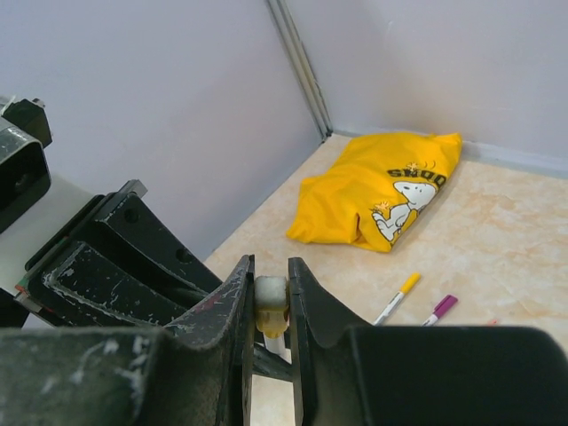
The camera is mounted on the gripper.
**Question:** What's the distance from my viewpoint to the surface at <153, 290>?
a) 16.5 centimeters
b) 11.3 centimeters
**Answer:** a) 16.5 centimeters

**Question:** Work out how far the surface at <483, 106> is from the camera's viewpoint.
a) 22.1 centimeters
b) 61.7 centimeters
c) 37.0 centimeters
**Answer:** b) 61.7 centimeters

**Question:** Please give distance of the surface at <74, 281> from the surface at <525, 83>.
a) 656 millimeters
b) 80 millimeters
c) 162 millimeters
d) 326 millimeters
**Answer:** a) 656 millimeters

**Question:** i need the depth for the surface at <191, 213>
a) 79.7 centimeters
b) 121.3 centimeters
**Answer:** a) 79.7 centimeters

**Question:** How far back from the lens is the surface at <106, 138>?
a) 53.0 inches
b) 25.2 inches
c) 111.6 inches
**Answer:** b) 25.2 inches

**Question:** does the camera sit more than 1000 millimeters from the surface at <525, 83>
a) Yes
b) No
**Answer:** b) No

